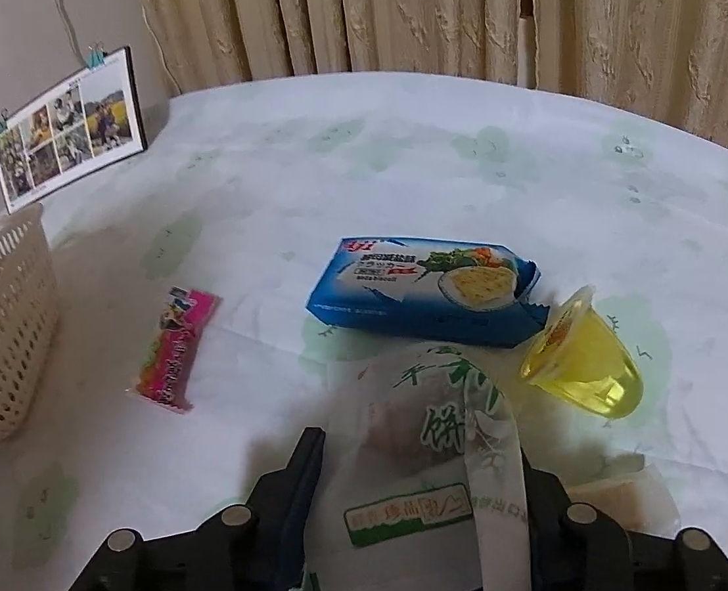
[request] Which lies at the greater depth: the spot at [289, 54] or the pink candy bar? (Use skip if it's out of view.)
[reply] The spot at [289, 54].
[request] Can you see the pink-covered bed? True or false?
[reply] False.
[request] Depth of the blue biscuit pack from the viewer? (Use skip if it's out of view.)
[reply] 15.5cm.
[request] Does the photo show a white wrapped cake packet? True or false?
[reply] True.
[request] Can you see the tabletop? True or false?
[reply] True.
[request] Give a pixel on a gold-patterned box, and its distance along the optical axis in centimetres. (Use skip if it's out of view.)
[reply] skip
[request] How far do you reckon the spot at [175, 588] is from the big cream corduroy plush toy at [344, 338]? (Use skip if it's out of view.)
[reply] skip
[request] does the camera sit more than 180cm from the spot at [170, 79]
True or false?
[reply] False.
